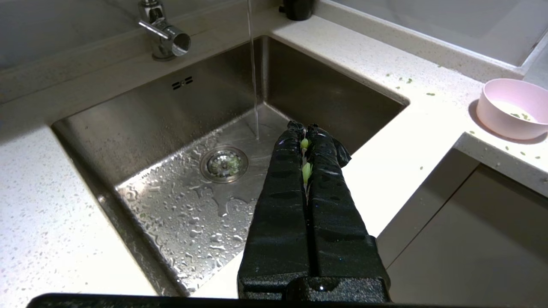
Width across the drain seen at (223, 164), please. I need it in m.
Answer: 0.117 meters
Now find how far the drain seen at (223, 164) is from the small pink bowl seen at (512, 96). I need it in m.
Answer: 0.602 meters
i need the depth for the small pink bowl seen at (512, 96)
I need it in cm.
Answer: 49.6 centimeters
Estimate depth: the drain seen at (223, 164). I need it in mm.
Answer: 697 millimeters
